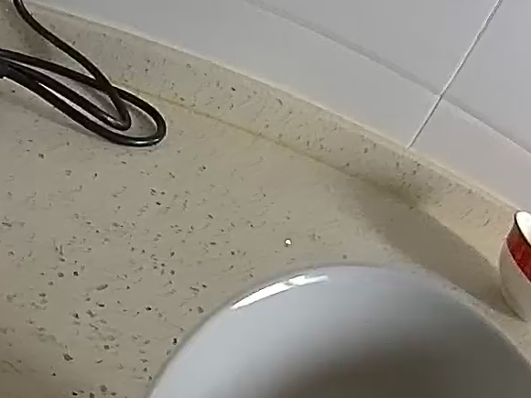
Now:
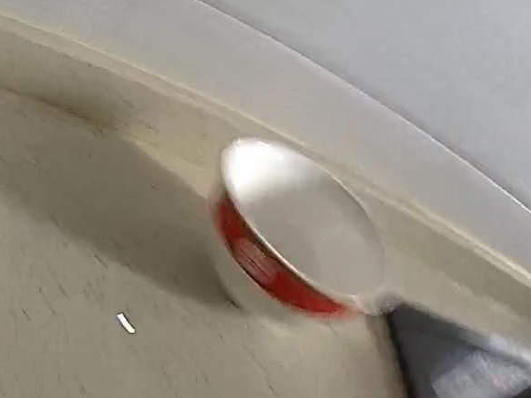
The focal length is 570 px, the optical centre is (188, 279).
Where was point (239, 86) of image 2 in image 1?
[492, 174]
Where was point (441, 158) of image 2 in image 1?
out of view
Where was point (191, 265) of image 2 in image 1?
[487, 293]
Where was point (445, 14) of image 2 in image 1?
out of view
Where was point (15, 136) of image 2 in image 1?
[373, 208]
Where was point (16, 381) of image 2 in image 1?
hidden
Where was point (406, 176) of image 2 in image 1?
out of view
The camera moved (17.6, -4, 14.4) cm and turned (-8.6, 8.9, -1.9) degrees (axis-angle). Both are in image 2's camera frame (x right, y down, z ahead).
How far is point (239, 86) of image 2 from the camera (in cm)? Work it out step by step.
Match in image 1: (492, 174)
Lens distortion: too large to triangulate
Depth ≈ 33.1 cm
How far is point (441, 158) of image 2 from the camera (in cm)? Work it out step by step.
Match in image 1: out of view, so can't triangulate
Depth ≈ 38.0 cm
